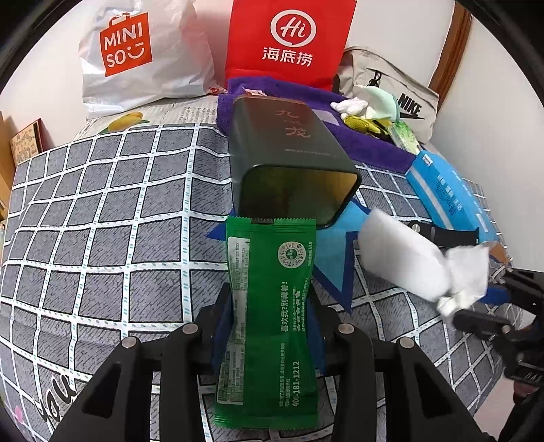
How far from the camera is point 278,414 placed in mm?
77

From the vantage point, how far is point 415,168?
235 mm

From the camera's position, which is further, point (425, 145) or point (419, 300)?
point (425, 145)

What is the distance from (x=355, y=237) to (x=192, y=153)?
0.167 metres

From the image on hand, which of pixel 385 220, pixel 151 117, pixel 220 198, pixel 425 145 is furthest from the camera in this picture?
pixel 425 145

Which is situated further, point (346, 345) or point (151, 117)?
point (151, 117)

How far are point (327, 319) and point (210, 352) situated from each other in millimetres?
52

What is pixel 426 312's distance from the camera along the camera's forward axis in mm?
133

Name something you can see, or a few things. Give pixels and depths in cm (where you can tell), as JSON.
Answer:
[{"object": "purple towel", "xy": [371, 146], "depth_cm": 22.7}, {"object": "green packet", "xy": [269, 306], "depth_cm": 10.8}, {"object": "bed", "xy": [102, 211], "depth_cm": 13.6}, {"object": "small white-and-yellow plush", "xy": [364, 109], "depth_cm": 29.6}, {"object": "Miniso bag", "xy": [136, 54]}, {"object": "dark tin", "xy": [292, 160], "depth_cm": 11.2}]

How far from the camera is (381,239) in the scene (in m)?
0.128

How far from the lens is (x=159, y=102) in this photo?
273mm

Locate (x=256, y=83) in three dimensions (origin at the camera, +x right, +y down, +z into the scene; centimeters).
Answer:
(-2.0, -27.3, 30.1)

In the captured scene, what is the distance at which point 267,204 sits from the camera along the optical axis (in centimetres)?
13.4

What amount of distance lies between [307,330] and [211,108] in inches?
12.66

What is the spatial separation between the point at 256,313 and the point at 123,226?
0.390 feet

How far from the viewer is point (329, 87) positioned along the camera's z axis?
35.2cm

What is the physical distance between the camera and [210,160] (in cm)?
18.2

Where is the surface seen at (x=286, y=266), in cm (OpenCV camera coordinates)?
(1.0, 1.7, 11.5)
